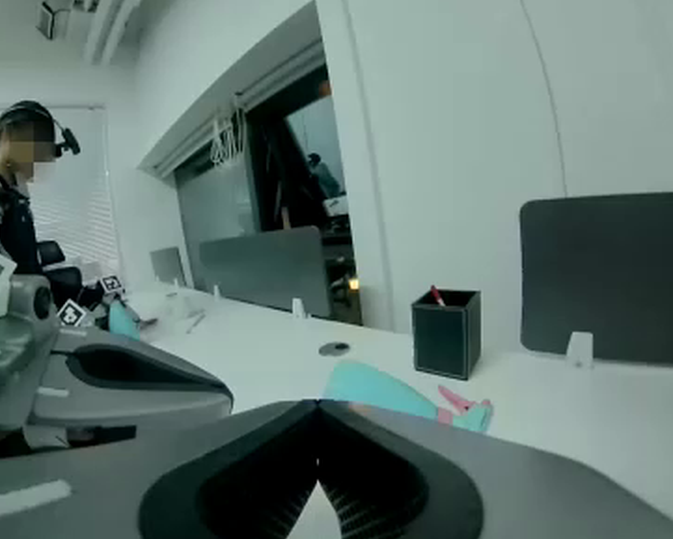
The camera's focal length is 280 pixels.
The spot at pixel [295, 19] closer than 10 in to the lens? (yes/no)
no
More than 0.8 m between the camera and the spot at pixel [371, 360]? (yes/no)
no
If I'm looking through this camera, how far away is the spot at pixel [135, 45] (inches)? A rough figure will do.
66
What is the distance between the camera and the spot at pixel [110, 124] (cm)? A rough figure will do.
170
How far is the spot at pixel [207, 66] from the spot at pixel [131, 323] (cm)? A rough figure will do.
109
